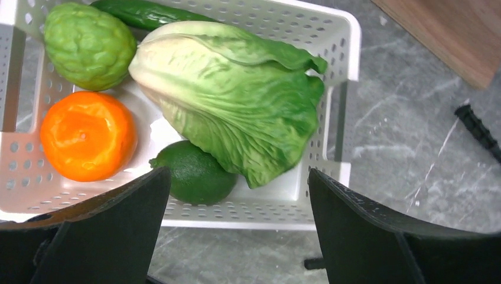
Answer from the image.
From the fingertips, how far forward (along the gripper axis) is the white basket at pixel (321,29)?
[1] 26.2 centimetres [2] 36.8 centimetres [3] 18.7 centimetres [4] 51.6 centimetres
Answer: [3]
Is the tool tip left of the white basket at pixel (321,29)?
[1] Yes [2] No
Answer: [1]
